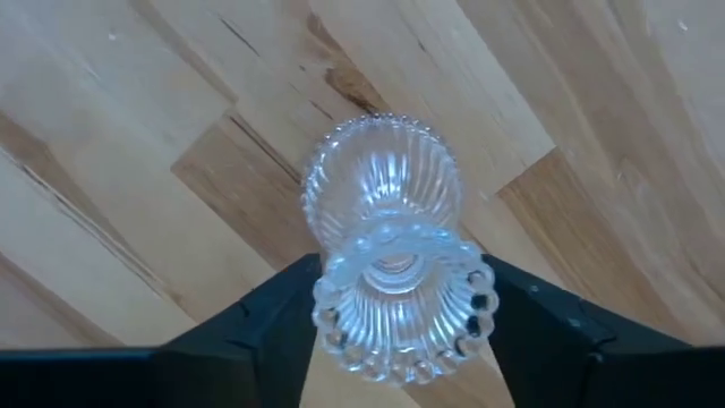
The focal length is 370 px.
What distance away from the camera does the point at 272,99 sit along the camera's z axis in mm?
154

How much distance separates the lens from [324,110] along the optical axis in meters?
0.157

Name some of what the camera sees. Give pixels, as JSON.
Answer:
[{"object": "ribbed glass candle stick holder", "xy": [386, 245]}]

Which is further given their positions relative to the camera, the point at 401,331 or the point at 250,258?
the point at 250,258

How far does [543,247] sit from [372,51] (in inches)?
4.92

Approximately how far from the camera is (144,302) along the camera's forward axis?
0.182 metres

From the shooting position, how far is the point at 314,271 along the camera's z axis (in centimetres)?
9.3

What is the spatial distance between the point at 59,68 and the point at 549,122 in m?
0.207

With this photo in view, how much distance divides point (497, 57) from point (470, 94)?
0.018m

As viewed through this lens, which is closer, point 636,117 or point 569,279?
point 636,117

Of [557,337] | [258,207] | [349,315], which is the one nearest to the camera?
[557,337]

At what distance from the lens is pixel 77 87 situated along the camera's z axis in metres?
0.149

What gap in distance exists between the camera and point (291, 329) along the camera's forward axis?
0.076 m

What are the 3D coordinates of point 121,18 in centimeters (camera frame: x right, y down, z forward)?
(-9.7, -7.3, 14.2)

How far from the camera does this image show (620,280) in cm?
19.3

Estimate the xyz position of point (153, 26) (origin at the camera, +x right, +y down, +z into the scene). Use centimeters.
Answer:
(-8.5, -7.0, 14.3)

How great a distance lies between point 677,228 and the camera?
0.605ft

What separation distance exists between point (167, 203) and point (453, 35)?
14.5cm
